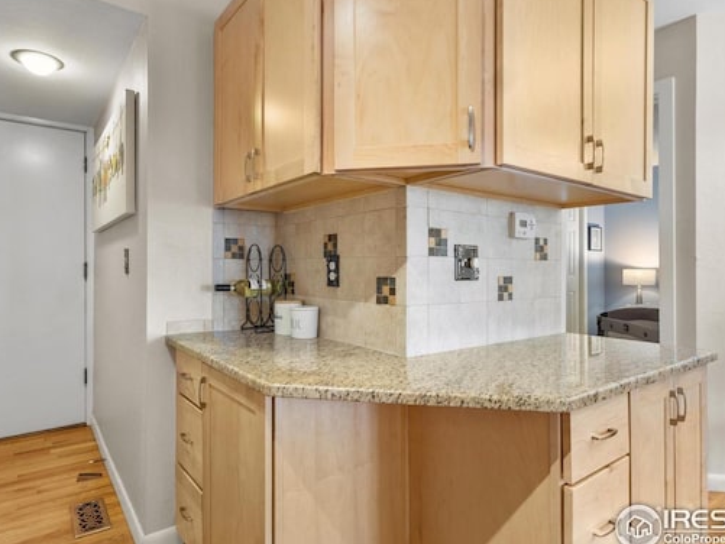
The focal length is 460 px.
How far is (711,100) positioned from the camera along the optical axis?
2486 mm

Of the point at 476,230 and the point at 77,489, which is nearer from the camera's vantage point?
the point at 476,230

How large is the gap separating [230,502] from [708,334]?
247cm

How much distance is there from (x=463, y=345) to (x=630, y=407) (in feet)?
1.70

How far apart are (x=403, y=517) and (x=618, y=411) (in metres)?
0.67

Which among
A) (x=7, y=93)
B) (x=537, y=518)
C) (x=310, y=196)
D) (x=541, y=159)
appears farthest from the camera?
(x=7, y=93)

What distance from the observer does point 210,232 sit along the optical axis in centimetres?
186

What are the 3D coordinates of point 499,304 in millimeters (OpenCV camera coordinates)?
(516, 123, 1786)

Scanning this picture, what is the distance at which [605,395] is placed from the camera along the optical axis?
1.10 m

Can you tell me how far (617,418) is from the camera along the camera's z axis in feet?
3.93

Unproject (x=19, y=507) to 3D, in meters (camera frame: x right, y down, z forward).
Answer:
(-1.56, 1.07, 1.99)

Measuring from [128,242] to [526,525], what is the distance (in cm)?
182

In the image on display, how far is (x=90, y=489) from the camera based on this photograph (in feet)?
7.11

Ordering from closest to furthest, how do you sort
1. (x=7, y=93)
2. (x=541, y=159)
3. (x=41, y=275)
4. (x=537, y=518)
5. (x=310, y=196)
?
1. (x=537, y=518)
2. (x=541, y=159)
3. (x=310, y=196)
4. (x=7, y=93)
5. (x=41, y=275)

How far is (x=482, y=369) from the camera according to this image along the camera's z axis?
1294 mm

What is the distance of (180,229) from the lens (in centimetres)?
178

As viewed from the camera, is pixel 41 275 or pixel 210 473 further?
pixel 41 275

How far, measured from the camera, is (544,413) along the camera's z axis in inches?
42.7

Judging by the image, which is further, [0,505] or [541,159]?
[0,505]

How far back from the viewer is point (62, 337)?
2917mm

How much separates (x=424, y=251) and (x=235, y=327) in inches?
35.3

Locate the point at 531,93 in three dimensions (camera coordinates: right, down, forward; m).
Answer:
(0.46, -0.49, 1.30)

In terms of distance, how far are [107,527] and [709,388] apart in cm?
295
